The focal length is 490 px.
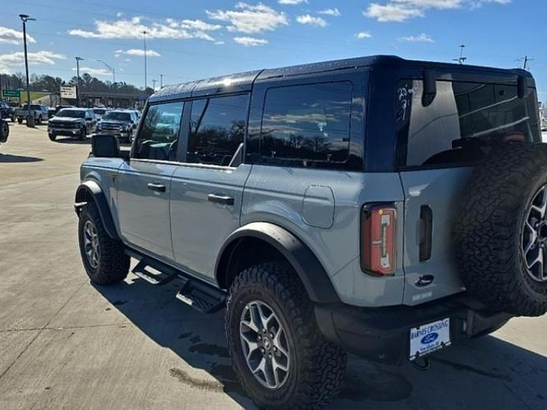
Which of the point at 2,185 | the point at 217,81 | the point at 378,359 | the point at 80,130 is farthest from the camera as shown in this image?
the point at 80,130

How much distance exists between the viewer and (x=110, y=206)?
4.75 metres

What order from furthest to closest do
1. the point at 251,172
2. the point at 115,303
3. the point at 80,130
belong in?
the point at 80,130
the point at 115,303
the point at 251,172

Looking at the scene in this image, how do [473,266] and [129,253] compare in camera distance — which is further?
[129,253]

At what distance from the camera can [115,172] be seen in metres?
4.60

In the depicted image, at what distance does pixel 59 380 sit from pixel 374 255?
2286mm

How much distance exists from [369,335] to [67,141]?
30322 mm

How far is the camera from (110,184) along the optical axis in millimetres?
4694

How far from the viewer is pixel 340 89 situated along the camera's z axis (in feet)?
8.34

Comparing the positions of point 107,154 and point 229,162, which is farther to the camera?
point 107,154

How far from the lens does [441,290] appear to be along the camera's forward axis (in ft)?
8.30

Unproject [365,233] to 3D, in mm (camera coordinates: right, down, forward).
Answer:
(425, 133, 2248)

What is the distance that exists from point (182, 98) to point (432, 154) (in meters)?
2.10

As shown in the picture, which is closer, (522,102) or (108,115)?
(522,102)

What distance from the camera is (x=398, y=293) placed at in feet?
7.78

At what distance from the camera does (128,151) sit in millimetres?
4685

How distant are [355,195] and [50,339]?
2820 mm

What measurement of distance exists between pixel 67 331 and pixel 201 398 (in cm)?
154

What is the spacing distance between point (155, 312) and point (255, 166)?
6.78 ft

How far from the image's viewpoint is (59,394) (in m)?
3.06

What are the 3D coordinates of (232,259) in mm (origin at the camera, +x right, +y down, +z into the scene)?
(-265, 351, 3190)

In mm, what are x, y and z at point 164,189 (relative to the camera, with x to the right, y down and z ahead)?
(-824, -114, 3768)

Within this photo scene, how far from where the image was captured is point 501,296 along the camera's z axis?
238 centimetres
